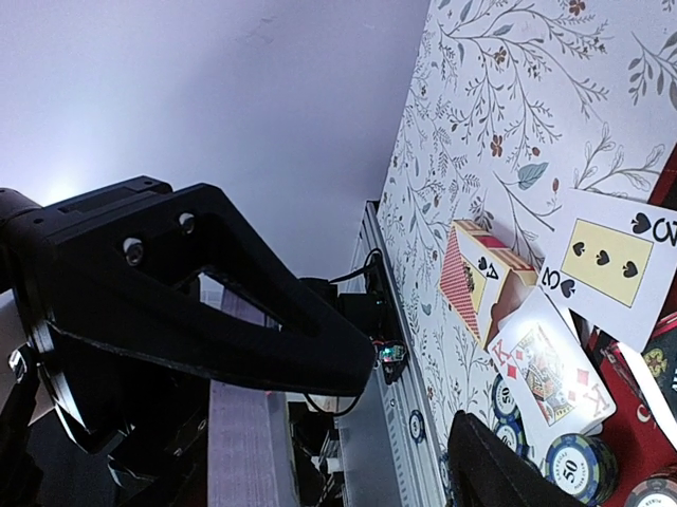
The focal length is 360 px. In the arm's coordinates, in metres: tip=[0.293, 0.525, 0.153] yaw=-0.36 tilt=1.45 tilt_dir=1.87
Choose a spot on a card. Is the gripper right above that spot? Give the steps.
Card: pixel (609, 264)
Going straight down, the gripper lands at: (345, 435)
Gap right in the picture ≈ 0.001 m
Gap up in the picture ≈ 0.060 m
Picture right, in the arm's axes = (cos(yaw), sin(yaw)) = (cos(-0.36), sin(-0.36)) = (0.936, -0.352)
Picture up, in the arm's axes = (-sin(yaw), cos(yaw)) = (0.352, 0.936)
Move = gap right · picture right + gap up · picture up = 0.001 · (0.936, -0.352) + 0.060 · (0.352, 0.936) = (0.022, 0.056) m
New position = tip + move = (0.293, 0.525) + (0.022, 0.056) = (0.315, 0.581) m
Distance to move = √(0.022² + 0.056²) = 0.060 m
Lined up (within 0.02 m)? 0.060 ≥ 0.02, so no
